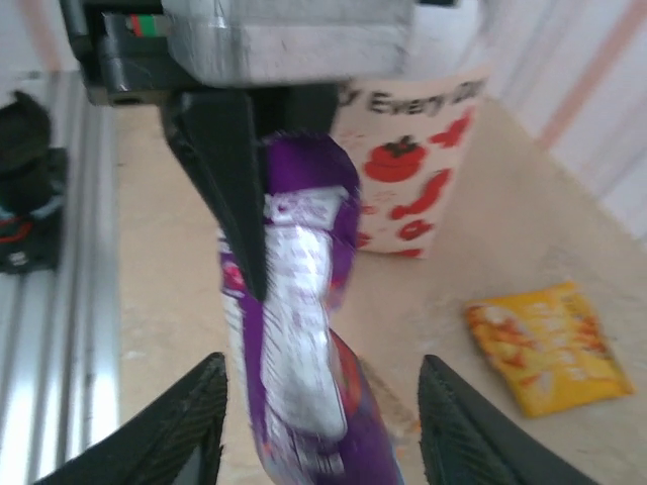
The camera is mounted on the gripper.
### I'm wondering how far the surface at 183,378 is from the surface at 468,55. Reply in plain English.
0.31 m or so.

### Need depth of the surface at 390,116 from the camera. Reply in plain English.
0.29 m, roughly.

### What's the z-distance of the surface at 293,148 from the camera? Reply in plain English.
0.13 m or so.

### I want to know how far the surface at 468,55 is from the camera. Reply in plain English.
0.30 m from the camera.

